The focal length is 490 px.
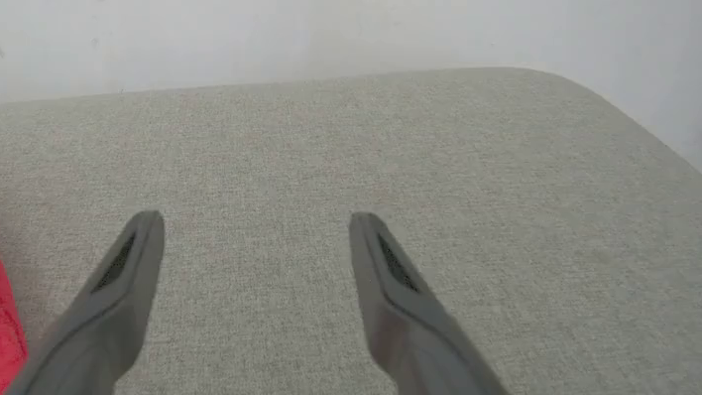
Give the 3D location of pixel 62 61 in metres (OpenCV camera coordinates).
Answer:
(-0.320, -0.154, 0.499)

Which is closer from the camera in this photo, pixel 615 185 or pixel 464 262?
pixel 464 262

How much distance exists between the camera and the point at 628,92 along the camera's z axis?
2.168ft

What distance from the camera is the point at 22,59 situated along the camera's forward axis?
488mm

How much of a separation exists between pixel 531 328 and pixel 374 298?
6.26 inches

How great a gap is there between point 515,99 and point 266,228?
0.822 feet

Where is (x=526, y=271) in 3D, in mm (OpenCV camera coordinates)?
(85, 36, 257)

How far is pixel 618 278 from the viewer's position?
259 mm

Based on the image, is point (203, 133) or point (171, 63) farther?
point (171, 63)

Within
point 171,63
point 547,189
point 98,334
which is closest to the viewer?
point 98,334

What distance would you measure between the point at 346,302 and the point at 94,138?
223mm

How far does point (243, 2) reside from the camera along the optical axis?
50.3 centimetres

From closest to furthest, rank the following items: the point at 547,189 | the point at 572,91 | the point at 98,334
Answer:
the point at 98,334, the point at 547,189, the point at 572,91

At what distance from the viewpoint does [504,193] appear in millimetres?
307

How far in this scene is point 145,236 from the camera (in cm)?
9.5

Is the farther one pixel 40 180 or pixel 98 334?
pixel 40 180

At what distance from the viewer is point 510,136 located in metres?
0.363

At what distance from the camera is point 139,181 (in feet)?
0.936

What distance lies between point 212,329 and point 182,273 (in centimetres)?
3.7

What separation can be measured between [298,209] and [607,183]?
19.0cm

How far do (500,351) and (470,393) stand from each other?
15.7 centimetres

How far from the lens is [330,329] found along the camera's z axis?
216 mm

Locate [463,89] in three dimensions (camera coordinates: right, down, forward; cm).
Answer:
(9.1, -8.9, 42.7)
